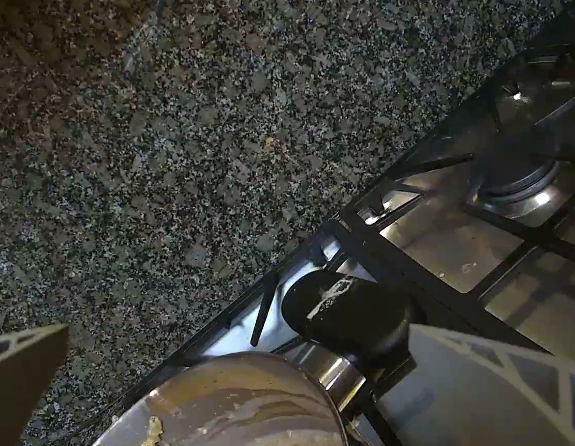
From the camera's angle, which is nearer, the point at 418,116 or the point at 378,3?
the point at 378,3

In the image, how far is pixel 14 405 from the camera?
0.085 meters

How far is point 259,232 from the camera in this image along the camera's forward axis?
60.6 cm

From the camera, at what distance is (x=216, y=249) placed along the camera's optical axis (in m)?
0.597

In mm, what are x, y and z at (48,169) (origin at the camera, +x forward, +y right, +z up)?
(522, -260, 57)

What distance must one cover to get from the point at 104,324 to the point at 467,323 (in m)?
0.427

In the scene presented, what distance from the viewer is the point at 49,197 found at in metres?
0.529

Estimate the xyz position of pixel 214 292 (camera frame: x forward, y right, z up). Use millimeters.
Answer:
(611, -88, -86)

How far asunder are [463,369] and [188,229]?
0.511 metres

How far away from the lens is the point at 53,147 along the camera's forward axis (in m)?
0.517

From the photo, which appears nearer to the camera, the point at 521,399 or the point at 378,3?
the point at 521,399

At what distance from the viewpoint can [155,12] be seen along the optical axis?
50.9 centimetres

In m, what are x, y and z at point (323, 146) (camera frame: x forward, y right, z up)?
(0.599, 0.044, 0.090)

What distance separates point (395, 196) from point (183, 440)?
0.320 m

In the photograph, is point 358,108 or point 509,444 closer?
point 509,444

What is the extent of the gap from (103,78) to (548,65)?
47.0cm

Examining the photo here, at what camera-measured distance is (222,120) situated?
1.834 feet

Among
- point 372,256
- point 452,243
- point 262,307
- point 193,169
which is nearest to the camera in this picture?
point 452,243

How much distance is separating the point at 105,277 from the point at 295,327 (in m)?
0.392

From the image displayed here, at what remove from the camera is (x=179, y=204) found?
0.571 m

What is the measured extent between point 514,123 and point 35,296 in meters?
0.544

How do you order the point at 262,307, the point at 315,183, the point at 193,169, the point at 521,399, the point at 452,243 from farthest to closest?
the point at 315,183
the point at 193,169
the point at 262,307
the point at 452,243
the point at 521,399

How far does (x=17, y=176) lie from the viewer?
515mm
